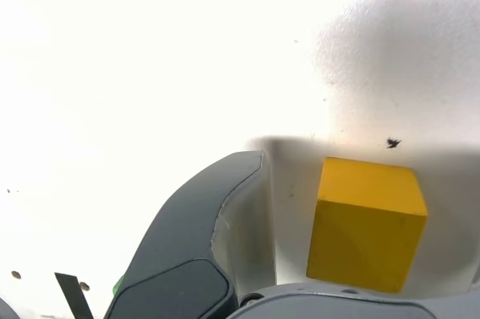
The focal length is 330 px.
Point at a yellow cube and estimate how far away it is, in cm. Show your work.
Position in the image: (366, 226)
Edges: (314, 217), (422, 234)
Size in the image = √((422 - 314)² + (234 - 217)²) = 109 px
Real size ≈ 4.0 cm
Depth = focal length × real size / size in the image = 330 × 4.0 / 109 = 12.1 cm
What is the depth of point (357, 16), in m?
0.127
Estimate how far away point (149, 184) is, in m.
0.189
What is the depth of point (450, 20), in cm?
12.1
